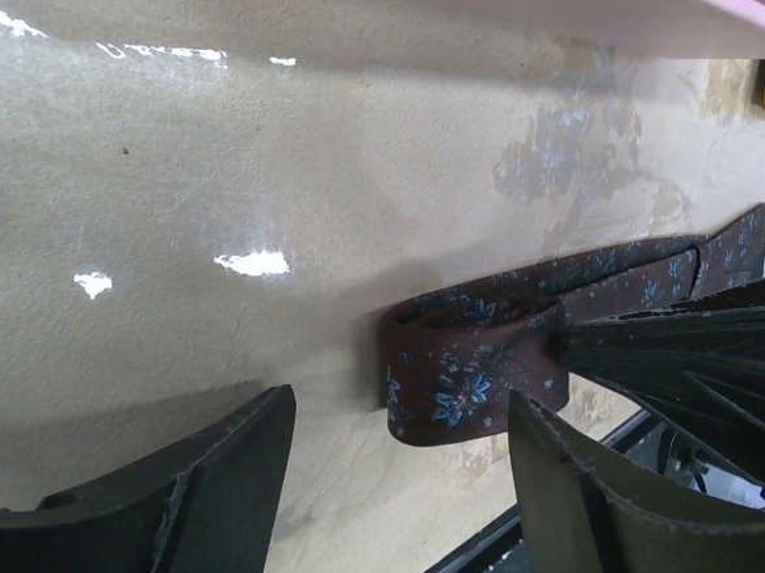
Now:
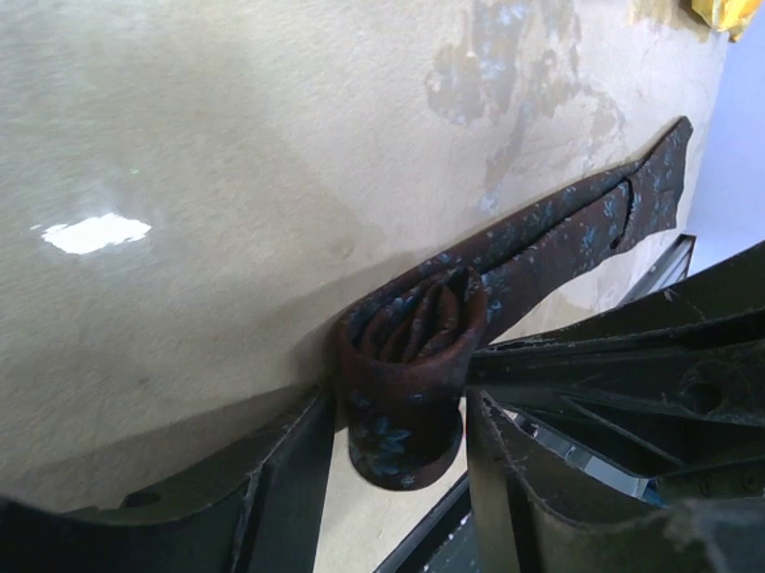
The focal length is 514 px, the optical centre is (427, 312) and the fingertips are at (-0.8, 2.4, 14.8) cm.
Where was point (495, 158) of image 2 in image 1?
[553, 230]
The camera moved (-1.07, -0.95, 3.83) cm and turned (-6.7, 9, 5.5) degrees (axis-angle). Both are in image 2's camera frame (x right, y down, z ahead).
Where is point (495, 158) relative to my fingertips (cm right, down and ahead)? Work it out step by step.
Same point in image 1: (553, 230)
Lens distortion: small
Without the rotation = (553, 230) rotated by (6.7, -9, -5.5) degrees = (461, 162)
Parallax in x = 461 - 495 = -34 px
Pixels from centre = 461 - 427 = 34 px
Depth = (focal length · move right - pixels from centre · move ahead) / parallax = (514 · (-1.07) - 34 · 3.83) / (-34) = (-549.98 - 130.22) / (-34) = -680.2 / (-34) = 20.0 cm
Right of the camera = (x - centre x) · depth / focal length = (495 - 427) · 20.0 / 514 = 2.6 cm
Down from the camera = (y - centre y) · depth / focal length = (158 - 312) · 20.0 / 514 = -6.0 cm
Offset = (right, down, depth) - fingertips = (2.6, -6.0, 20.0) - (-0.8, 2.4, 14.8) = (3.4, -8.4, 5.2) cm
If I closed now, would that point be between the fingertips? no
